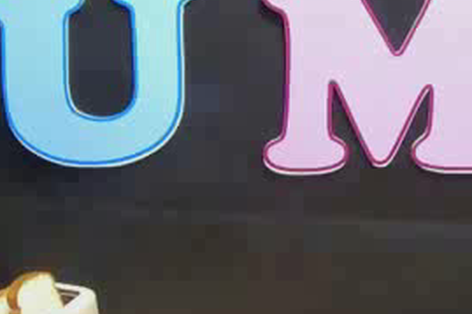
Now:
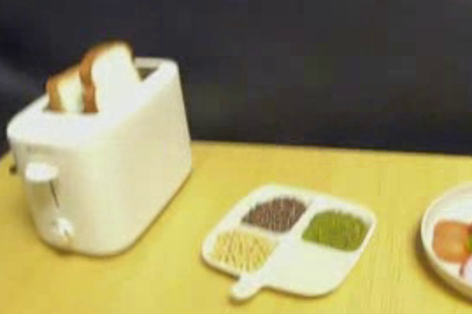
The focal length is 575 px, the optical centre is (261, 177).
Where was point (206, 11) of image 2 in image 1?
[122, 242]
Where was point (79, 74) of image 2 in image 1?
[7, 297]
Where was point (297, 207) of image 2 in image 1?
out of view
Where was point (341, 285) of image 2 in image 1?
out of view
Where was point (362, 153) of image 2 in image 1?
out of view
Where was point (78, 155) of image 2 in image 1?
out of view
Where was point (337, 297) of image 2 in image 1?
out of view
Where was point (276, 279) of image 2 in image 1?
out of view
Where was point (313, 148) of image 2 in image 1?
out of view
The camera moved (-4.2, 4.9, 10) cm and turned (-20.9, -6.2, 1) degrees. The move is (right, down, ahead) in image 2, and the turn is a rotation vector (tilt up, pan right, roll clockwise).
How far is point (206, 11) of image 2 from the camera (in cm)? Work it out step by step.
Match in image 1: (122, 242)
Lens distortion: too large to triangulate
Depth by eye ≈ 76.8 cm
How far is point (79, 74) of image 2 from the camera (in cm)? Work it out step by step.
Match in image 1: (7, 297)
Lens distortion: too large to triangulate
Depth by eye ≈ 61.0 cm
